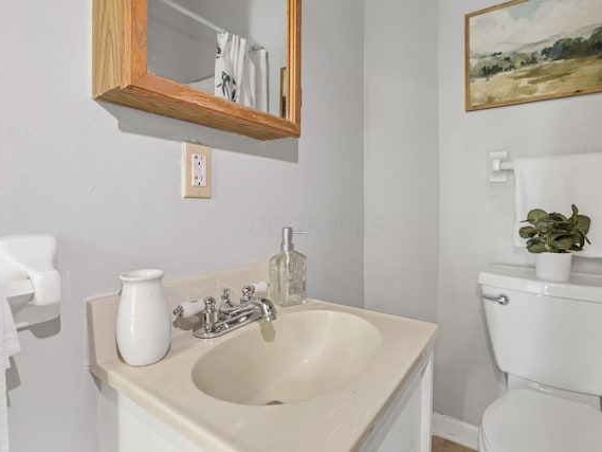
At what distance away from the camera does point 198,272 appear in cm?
71

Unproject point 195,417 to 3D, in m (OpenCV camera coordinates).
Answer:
(-0.13, 0.24, 0.39)

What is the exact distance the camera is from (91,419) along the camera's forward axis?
0.55 metres

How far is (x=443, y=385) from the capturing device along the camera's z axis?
4.46 ft

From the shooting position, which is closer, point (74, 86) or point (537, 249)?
point (74, 86)

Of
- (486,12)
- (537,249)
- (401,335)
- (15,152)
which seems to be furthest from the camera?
(486,12)

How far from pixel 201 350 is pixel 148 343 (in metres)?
0.10

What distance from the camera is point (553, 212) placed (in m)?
1.05

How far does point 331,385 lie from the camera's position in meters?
0.67

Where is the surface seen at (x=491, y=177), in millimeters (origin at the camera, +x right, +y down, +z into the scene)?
(795, -203, 1231)

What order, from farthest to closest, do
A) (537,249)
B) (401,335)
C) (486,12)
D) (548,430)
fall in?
(486,12), (537,249), (548,430), (401,335)

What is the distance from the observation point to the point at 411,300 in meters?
1.28

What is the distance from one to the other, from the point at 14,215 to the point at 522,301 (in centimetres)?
132

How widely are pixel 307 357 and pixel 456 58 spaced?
1379mm

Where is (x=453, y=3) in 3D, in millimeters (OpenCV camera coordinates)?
(674, -982, 1312)

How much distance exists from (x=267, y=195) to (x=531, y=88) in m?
1.13

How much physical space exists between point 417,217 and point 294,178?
2.04ft

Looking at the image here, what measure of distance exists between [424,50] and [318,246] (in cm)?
98

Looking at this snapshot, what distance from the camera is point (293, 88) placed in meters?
0.83

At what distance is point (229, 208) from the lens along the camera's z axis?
2.51ft

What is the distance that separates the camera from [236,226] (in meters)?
0.79

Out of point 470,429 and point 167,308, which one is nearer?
point 167,308

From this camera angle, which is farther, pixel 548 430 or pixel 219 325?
pixel 548 430
